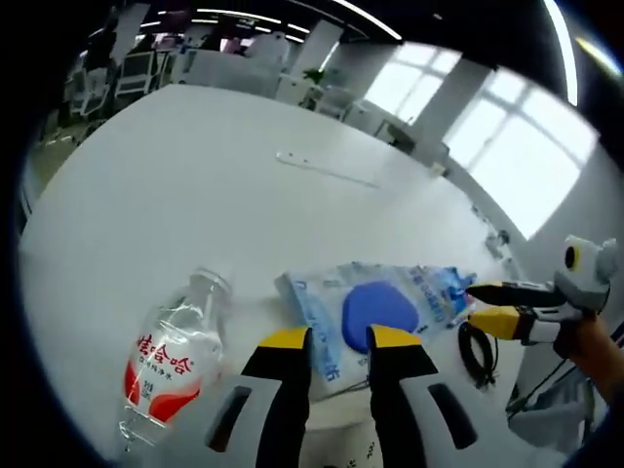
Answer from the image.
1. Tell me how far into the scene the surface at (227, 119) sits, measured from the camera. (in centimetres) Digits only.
39
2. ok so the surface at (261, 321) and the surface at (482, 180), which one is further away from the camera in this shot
surface at (482, 180)
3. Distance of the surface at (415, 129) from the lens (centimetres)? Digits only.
266
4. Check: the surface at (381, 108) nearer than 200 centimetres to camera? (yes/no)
No.
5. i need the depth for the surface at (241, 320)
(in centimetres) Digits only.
15
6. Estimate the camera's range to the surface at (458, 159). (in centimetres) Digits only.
215
